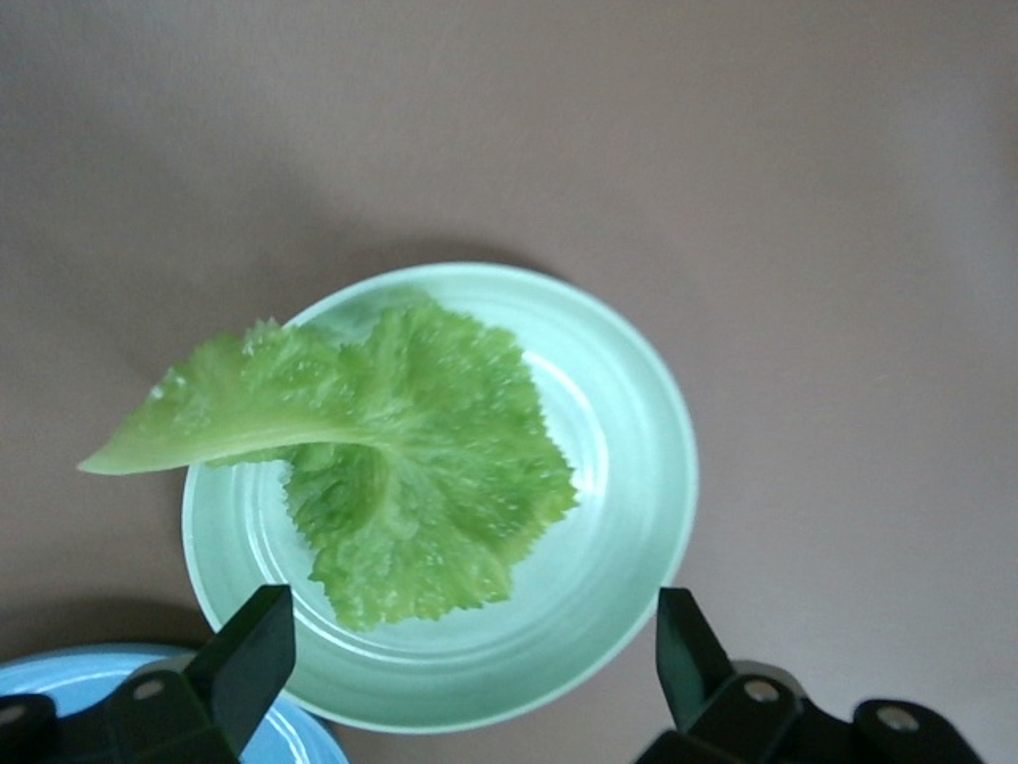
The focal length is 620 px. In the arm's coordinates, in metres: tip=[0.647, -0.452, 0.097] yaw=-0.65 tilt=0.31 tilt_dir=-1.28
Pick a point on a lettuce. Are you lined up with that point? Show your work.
Lettuce: at (430, 478)
Going straight down, the gripper lands at: (434, 497)
Offset right in the image ≈ -0.001 m
Offset up in the image ≈ 0.008 m
Image right, in the arm's axes = (cos(yaw), sin(yaw)) = (cos(-0.65), sin(-0.65)) = (0.796, -0.605)
Image up, in the arm's axes = (-sin(yaw), cos(yaw)) = (0.605, 0.796)
Move = offset right × image right + offset up × image up = -0.001 × (0.796, -0.605) + 0.008 × (0.605, 0.796) = (0.004, 0.007) m
Goal = tip + move = (0.647, -0.452) + (0.004, 0.007) = (0.651, -0.445) m
Length of the move = √(0.004² + 0.007²) = 0.008 m
Lined up (within 0.02 m)? 0.008 < 0.02, so yes
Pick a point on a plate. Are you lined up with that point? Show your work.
Plate: at (468, 669)
Going straight down, the gripper lands at: (434, 497)
Offset right in the image ≈ 0.011 m
Offset up in the image ≈ -0.090 m
Image right, in the arm's axes = (cos(yaw), sin(yaw)) = (cos(-0.65), sin(-0.65)) = (0.796, -0.605)
Image up, in the arm's axes = (-sin(yaw), cos(yaw)) = (0.605, 0.796)
Move = offset right × image right + offset up × image up = 0.011 × (0.796, -0.605) + (-0.090) × (0.605, 0.796) = (-0.046, -0.078) m
Goal = tip + move = (0.647, -0.452) + (-0.046, -0.078) = (0.601, -0.530) m
Length of the move = √((-0.046)² + (-0.078)²) = 0.091 m
Lined up (within 0.02 m)? 0.091 ≥ 0.02, so no
